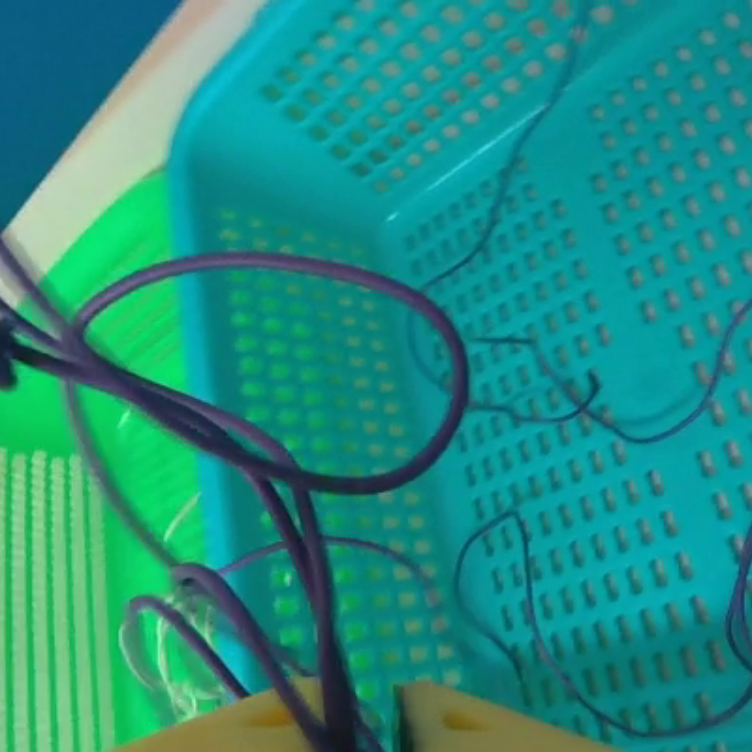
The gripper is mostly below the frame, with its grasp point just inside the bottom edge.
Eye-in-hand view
- Is the green basket @ (x=51, y=564) less than 98cm from the gripper's fingertips? Yes or no?
- Yes.
